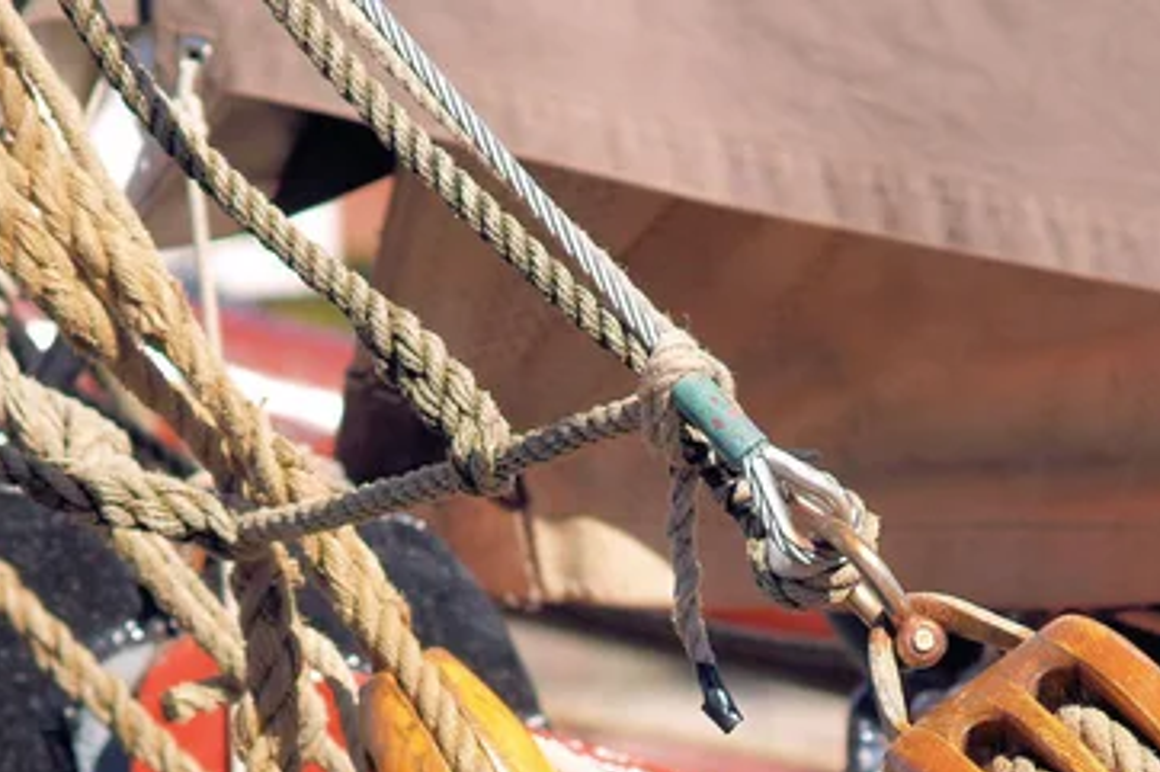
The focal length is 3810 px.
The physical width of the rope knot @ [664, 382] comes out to 0.04 metres.
